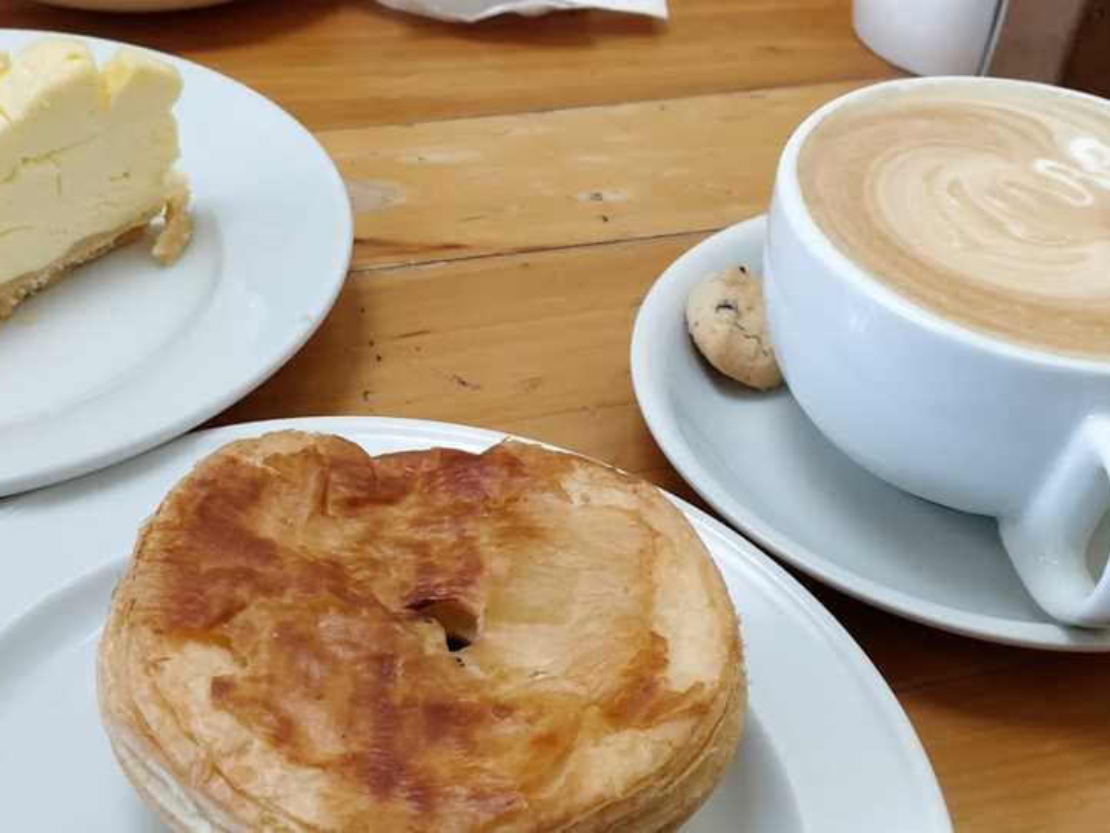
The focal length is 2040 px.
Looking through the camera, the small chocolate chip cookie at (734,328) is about 19.2 in away.
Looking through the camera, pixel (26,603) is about 16.3 in away.
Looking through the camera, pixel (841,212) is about 17.8 in away.
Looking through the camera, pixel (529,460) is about 16.2 in away.
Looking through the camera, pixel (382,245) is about 21.8 in away.
